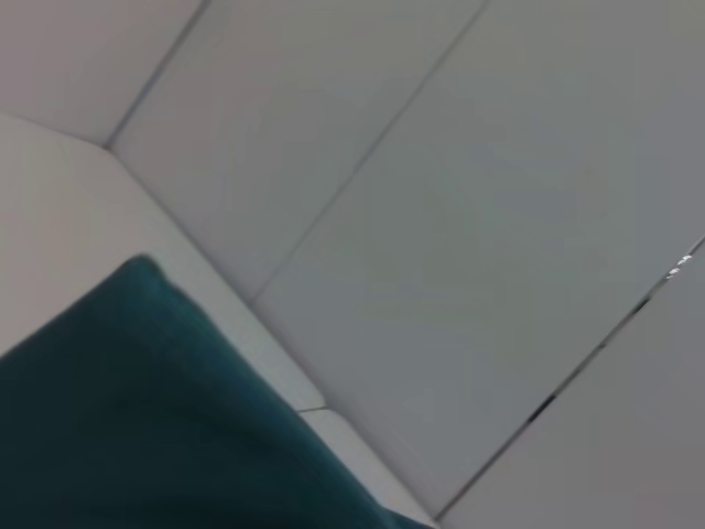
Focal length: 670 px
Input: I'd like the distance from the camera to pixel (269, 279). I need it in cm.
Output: 96.4 cm
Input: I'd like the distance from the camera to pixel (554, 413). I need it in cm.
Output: 77.9 cm
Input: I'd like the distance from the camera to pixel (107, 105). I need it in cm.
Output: 106.2 cm
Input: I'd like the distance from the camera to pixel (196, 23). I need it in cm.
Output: 107.1 cm
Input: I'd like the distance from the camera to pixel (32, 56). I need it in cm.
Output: 92.5 cm
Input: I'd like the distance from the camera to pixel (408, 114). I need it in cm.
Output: 90.2 cm
